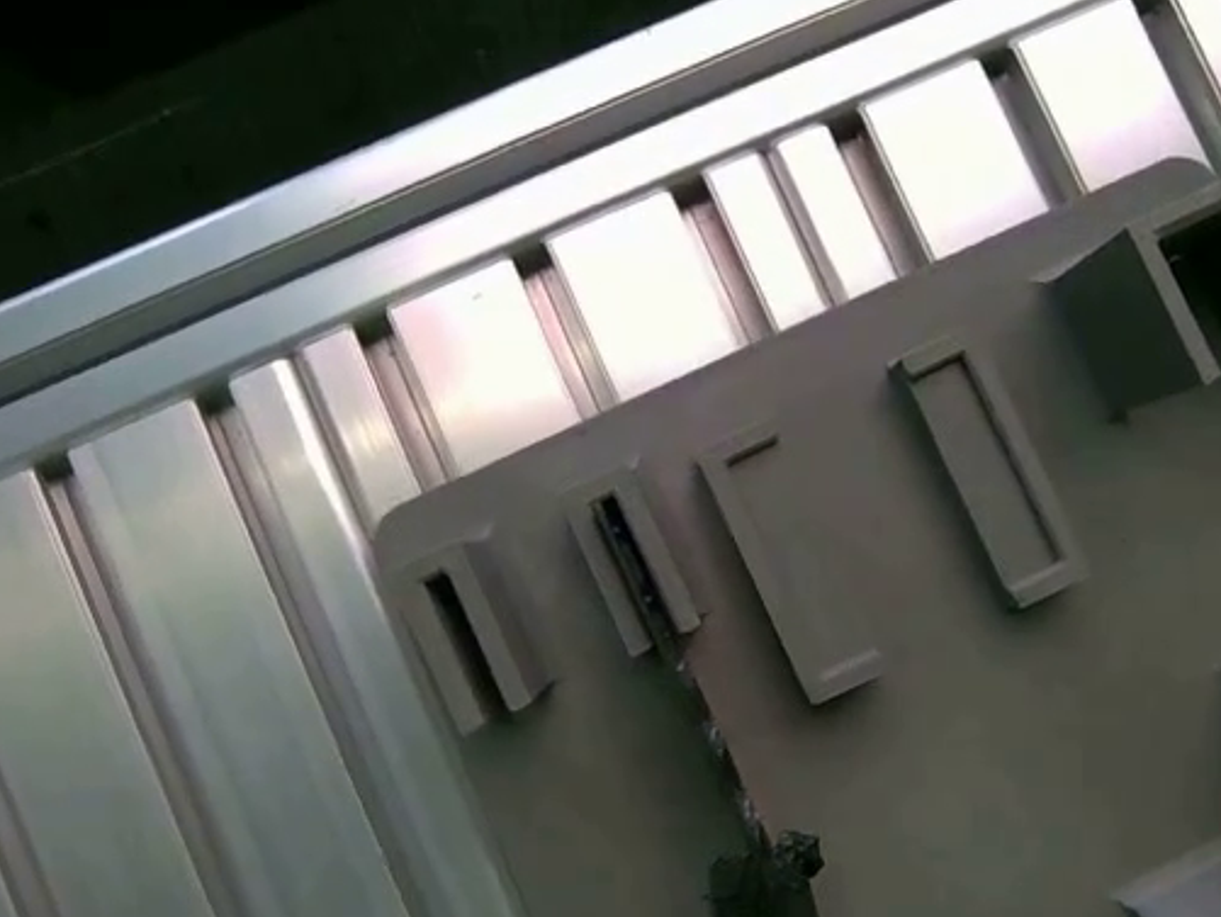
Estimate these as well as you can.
<question>How long does the grey holder block near column 954, row 390 measure from end to end? A rough figure will do.</question>
<answer>Roughly 6 cm.</answer>
<question>Is the grey holder block near column 954, row 390's width under 4 cm?</question>
<answer>Yep.</answer>
<question>Can you tell how far the grey holder block near column 954, row 390 is from the camera? A rough figure will do.</question>
<answer>Roughly 20 cm.</answer>
